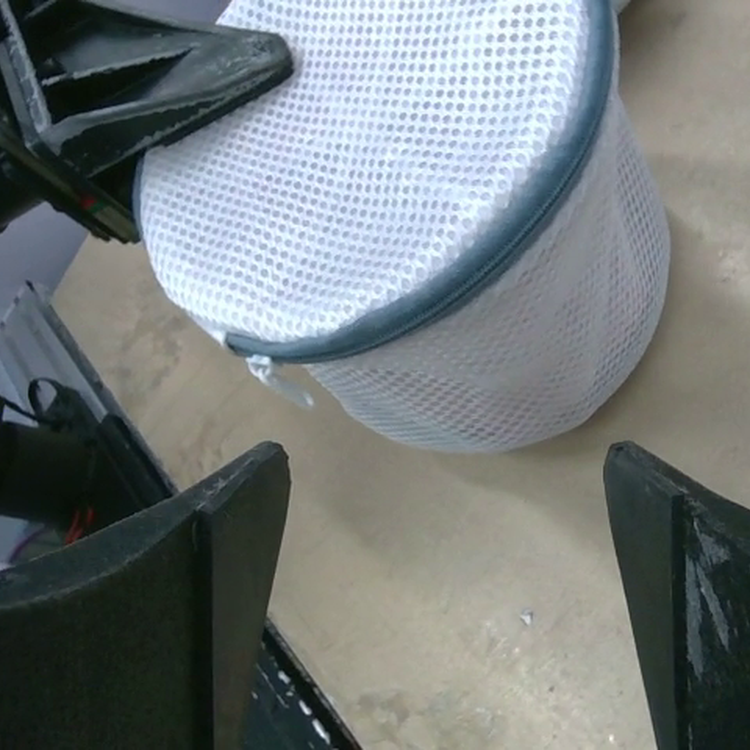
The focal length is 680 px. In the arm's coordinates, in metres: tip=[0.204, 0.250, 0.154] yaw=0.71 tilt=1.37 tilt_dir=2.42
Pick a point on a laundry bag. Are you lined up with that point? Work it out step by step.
Laundry bag: at (405, 238)
Spot straight below the gripper: (663, 556)
Gap right in the picture ≈ -0.009 m
Gap up in the picture ≈ 0.059 m
Picture right, in the arm's axes = (cos(yaw), sin(yaw)) = (cos(0.71), sin(0.71)) = (0.758, 0.652)
Picture up, in the arm's axes = (-sin(yaw), cos(yaw)) = (-0.652, 0.758)
Move = gap right × picture right + gap up × picture up = -0.009 × (0.758, 0.652) + 0.059 × (-0.652, 0.758) = (-0.045, 0.039) m
Goal = tip + move = (0.204, 0.250) + (-0.045, 0.039) = (0.159, 0.289) m
Length of the move = √((-0.045)² + 0.039²) = 0.060 m
Lined up (within 0.02 m)? 0.060 ≥ 0.02, so no
